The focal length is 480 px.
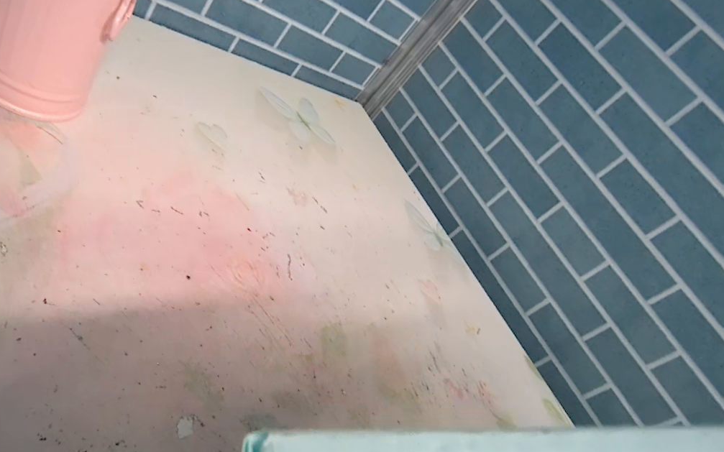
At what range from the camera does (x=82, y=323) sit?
0.240 meters

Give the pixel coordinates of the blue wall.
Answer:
[703,318]

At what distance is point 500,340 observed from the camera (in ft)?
2.164

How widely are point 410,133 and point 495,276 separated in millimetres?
265

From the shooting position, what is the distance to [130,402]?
233 millimetres

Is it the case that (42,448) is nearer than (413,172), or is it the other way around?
(42,448)

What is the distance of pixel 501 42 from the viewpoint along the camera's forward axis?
812mm

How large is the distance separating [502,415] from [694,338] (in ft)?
0.913

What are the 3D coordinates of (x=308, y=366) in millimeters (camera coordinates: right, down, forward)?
(-42, 101, 358)

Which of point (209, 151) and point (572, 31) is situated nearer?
point (209, 151)

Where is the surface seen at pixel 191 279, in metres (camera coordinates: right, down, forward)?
(-0.121, 0.035, 0.324)

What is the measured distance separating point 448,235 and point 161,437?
65.5 centimetres

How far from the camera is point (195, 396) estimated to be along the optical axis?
26.6 centimetres

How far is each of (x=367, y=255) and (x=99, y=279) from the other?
12.40 inches

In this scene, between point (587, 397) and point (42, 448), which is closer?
point (42, 448)

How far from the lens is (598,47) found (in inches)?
29.31

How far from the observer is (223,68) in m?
0.567

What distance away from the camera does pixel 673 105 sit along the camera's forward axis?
697 mm
